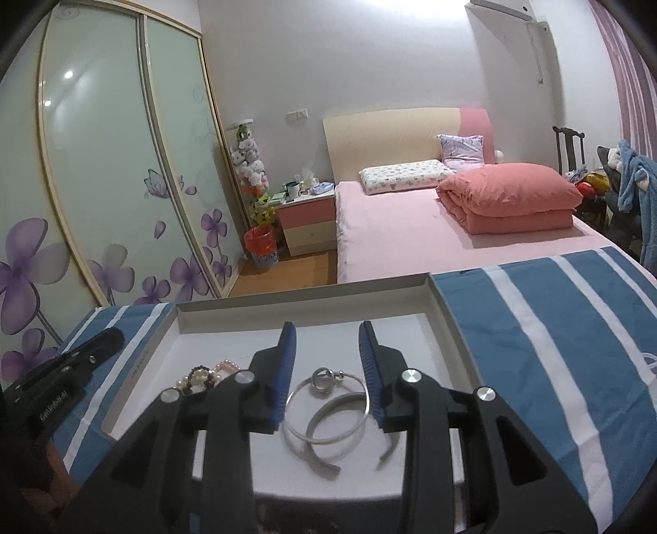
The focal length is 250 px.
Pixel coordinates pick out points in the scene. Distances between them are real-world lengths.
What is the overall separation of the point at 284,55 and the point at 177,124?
41.49 inches

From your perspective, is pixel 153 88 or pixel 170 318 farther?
pixel 153 88

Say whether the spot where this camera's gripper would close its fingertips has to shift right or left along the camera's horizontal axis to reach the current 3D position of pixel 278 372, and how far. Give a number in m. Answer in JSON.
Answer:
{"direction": "left", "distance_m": 0.018}

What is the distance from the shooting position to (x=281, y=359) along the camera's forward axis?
91mm

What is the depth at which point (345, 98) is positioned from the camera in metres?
1.699

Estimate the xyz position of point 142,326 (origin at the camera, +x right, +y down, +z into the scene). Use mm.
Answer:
(-303, 96, 325)

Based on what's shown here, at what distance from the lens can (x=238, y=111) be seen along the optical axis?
1.758m

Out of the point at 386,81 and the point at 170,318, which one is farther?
the point at 386,81

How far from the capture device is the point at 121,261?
2.835 ft

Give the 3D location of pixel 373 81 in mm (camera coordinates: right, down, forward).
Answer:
(370, -1503, 1607)

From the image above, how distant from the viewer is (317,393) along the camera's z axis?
0.193m

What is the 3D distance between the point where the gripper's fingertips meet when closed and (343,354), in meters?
0.107

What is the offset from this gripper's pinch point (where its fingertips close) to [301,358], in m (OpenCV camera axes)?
(-0.026, 0.050, 0.101)

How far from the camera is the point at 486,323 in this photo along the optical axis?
0.215 meters

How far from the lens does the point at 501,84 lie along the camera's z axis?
1426 millimetres

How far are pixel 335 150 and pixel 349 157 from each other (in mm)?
124

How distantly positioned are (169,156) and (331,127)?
1.233 m

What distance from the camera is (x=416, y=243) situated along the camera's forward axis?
0.992m

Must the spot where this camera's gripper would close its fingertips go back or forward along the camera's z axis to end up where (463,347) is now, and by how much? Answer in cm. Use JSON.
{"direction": "forward", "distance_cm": 3.8}

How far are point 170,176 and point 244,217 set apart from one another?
98.1 centimetres

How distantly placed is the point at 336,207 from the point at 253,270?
2.821ft

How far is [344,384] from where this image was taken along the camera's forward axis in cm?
19.8

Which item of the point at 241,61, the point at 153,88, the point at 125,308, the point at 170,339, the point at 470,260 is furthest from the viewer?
the point at 241,61

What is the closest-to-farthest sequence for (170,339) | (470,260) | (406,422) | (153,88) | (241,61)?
(406,422)
(170,339)
(470,260)
(153,88)
(241,61)

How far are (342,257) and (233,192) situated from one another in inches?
58.53

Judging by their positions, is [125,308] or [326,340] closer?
[326,340]

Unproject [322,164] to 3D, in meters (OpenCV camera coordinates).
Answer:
(-0.042, -0.859, 1.990)
